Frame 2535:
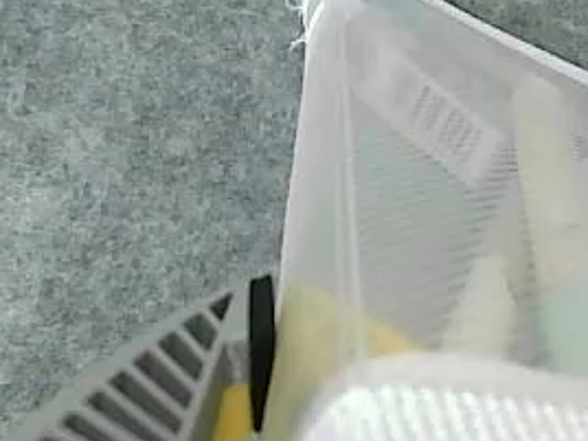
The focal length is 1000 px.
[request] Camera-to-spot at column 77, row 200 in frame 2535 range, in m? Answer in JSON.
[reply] {"result_m": 0.266}
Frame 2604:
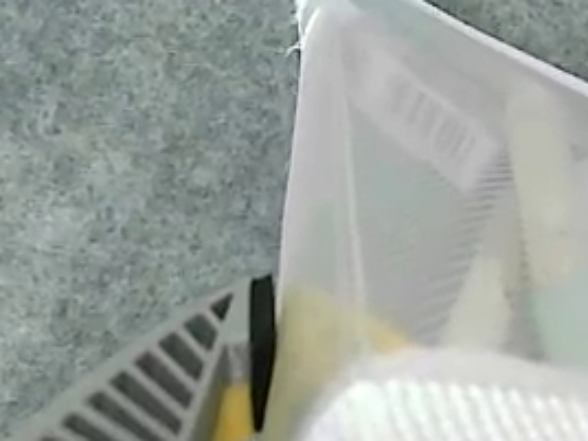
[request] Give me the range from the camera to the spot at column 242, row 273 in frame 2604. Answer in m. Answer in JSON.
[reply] {"result_m": 0.272}
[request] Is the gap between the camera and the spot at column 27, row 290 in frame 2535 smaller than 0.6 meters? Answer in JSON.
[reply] {"result": true}
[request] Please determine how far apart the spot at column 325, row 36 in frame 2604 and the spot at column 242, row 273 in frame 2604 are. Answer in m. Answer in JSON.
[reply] {"result_m": 0.068}
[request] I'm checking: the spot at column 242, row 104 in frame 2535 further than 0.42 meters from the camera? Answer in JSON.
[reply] {"result": false}
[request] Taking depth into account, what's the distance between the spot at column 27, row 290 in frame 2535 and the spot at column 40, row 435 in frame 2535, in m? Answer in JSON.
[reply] {"result_m": 0.176}
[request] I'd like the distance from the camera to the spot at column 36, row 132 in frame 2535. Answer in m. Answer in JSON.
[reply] {"result_m": 0.264}
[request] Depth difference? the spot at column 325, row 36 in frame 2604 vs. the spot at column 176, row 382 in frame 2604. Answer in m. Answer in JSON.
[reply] {"result_m": 0.153}
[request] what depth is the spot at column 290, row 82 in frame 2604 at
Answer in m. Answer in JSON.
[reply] {"result_m": 0.268}
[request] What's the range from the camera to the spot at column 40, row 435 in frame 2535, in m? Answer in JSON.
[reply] {"result_m": 0.097}
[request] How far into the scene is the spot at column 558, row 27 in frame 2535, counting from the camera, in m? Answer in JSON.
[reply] {"result_m": 0.272}
